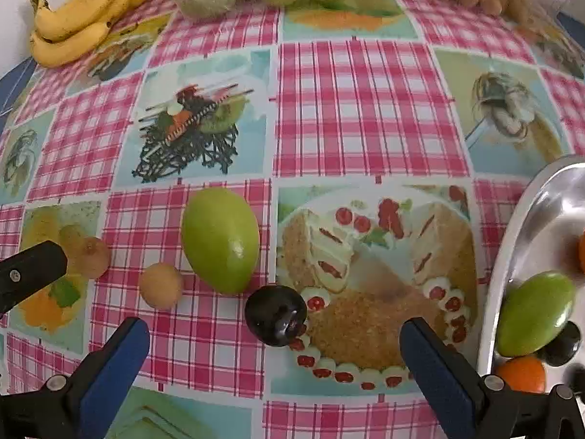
Operator: If a curtain were drawn across the photo starting from the right edge, would the small tan round fruit at [161, 285] be hidden before the centre is?
Robot: No
Operator: Wiping the photo from its left edge toward its right edge, which gets reached sooner, the small tan round fruit at [161, 285] or the dark round plum?
Robot: The small tan round fruit
Operator: If the robot collected items in top-down order as shown in the photo, which of the large green oval mango-like fruit at [221, 239] or the dark round plum would be collected later?
Robot: The dark round plum
